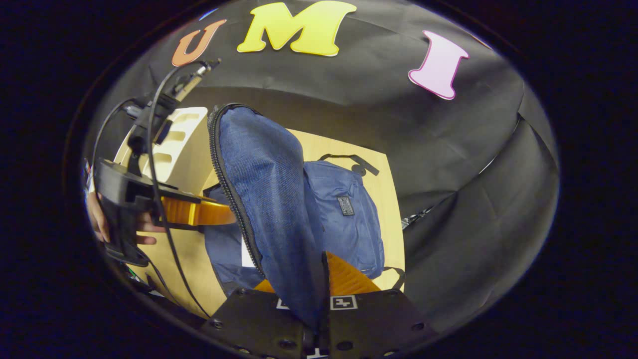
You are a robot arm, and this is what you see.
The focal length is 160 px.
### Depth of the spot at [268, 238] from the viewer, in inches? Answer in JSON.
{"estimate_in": 2.8}

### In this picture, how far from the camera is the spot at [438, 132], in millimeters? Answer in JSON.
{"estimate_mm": 445}

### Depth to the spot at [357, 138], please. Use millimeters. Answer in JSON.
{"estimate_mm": 588}

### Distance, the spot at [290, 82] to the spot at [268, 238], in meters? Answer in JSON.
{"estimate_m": 0.562}

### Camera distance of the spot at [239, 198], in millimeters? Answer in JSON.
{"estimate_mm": 76}

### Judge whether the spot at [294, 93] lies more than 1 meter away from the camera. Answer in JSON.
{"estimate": false}

